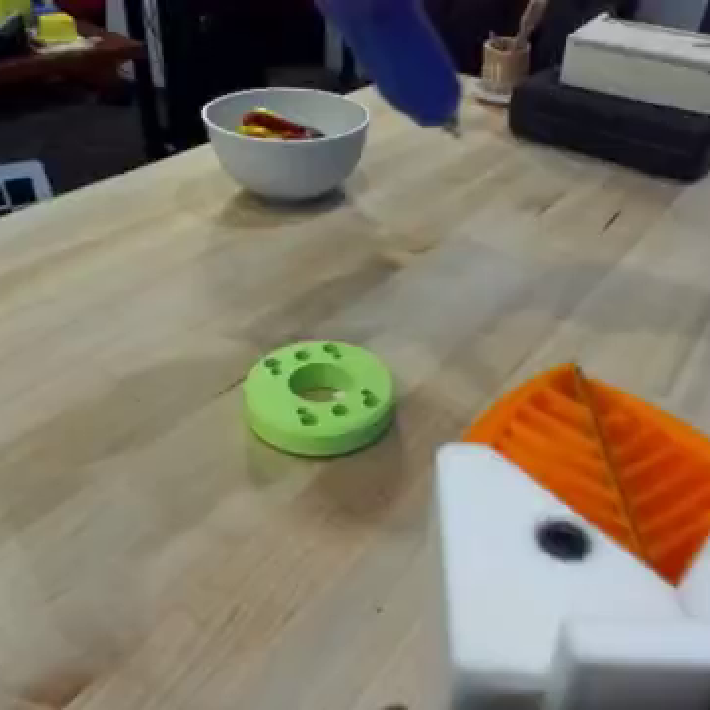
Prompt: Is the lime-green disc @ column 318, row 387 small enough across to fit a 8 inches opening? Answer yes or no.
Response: yes

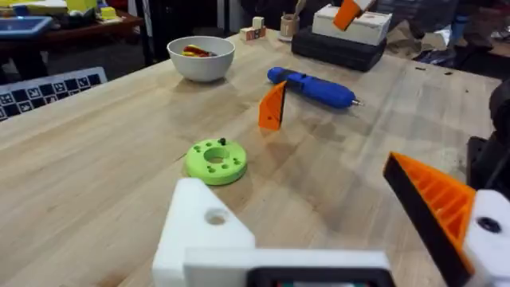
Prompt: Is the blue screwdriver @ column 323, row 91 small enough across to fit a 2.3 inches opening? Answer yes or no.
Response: yes

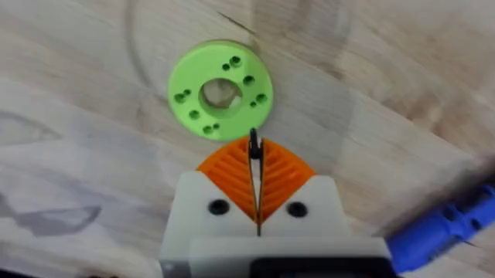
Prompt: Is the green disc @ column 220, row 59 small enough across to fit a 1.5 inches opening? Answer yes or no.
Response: no

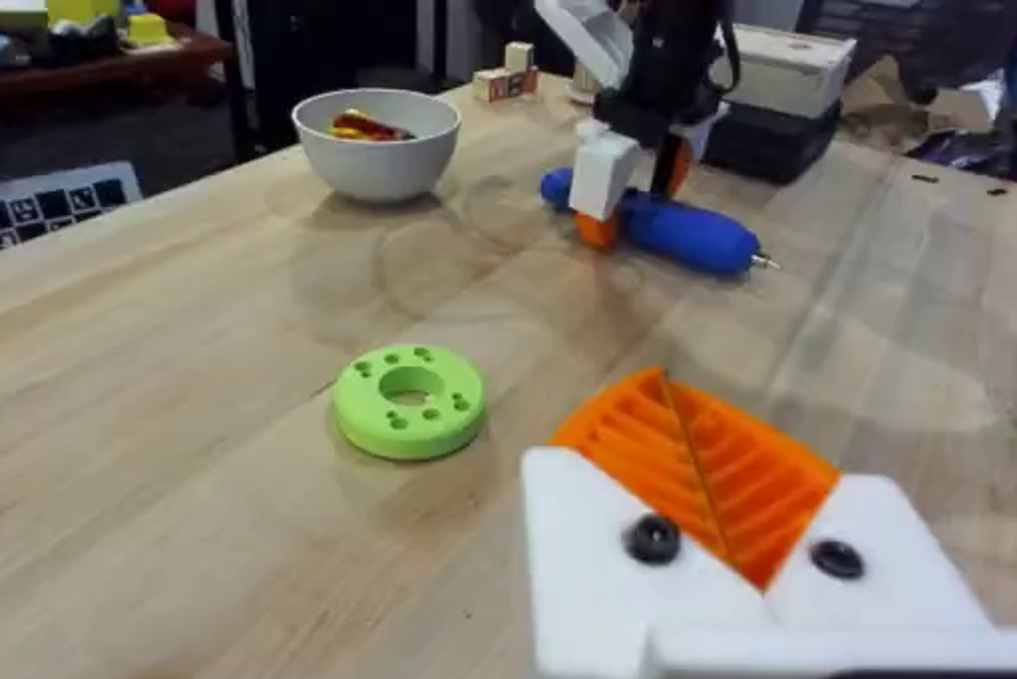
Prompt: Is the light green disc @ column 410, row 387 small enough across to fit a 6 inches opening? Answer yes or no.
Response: yes

